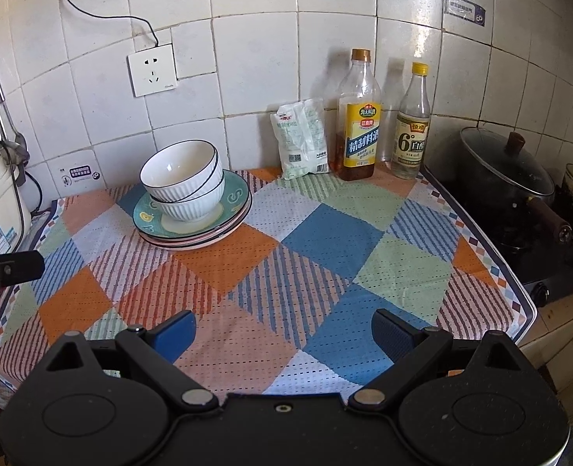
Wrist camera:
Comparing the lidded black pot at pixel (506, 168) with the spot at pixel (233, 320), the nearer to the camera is the spot at pixel (233, 320).
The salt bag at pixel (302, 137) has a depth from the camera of 53.9 centimeters.
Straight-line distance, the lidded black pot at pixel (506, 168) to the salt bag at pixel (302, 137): 41.0 centimeters.
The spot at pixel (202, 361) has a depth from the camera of 30.1 centimeters.
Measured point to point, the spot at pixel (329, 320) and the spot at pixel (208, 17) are 53.3 centimeters apart.
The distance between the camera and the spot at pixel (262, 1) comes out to 39.5 centimeters.
